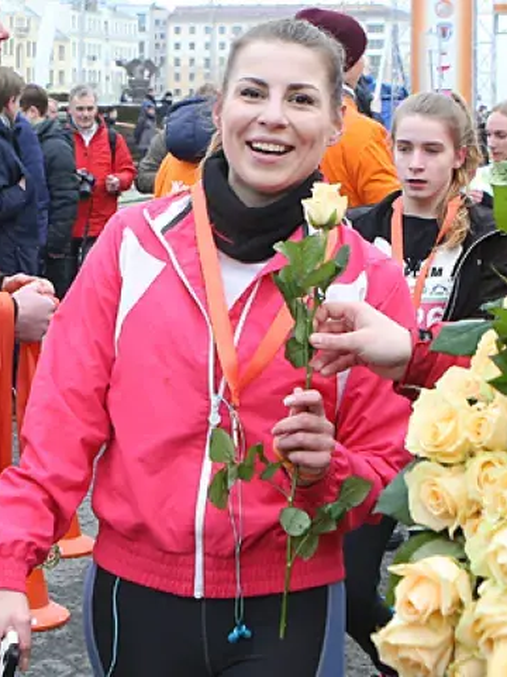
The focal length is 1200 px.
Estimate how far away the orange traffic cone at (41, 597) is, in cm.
446.1
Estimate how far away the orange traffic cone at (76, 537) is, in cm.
523.4
